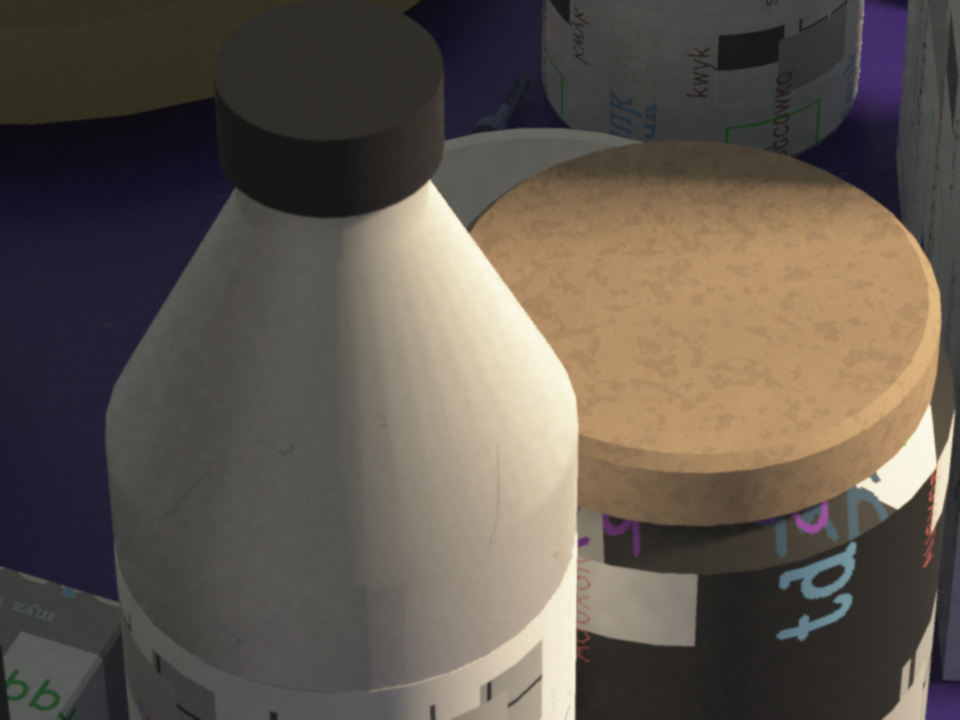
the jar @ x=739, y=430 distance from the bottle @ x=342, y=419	9.2 cm
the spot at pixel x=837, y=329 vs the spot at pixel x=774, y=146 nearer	The spot at pixel x=837, y=329
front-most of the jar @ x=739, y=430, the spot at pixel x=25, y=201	The jar @ x=739, y=430
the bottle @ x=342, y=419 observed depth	55.1 cm
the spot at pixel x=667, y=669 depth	64.2 cm
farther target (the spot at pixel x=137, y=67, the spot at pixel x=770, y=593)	The spot at pixel x=137, y=67
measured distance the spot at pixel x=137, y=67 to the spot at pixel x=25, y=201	3.8 cm
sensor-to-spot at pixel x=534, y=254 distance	65.3 cm
